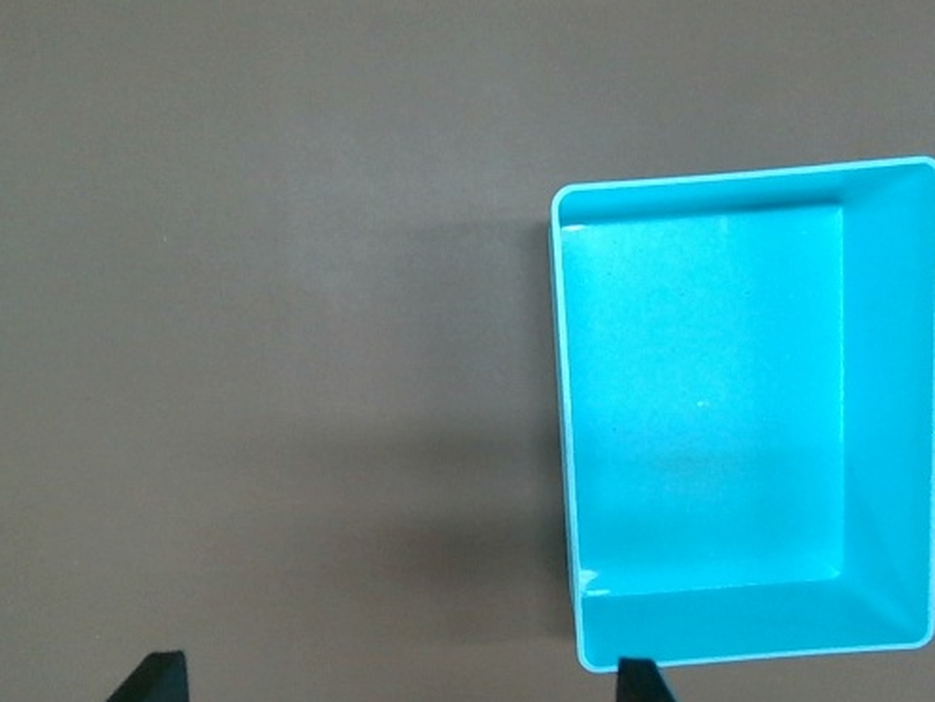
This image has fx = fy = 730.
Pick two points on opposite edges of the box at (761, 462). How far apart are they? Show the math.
Real span ≈ 32.3 cm
Endpoints: (744, 174), (773, 656)
Apparent span = √((773 - 744)² + (656 - 174)²) = 483 px
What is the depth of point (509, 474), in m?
0.573
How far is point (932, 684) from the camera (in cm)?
59.5
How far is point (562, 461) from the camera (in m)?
0.546
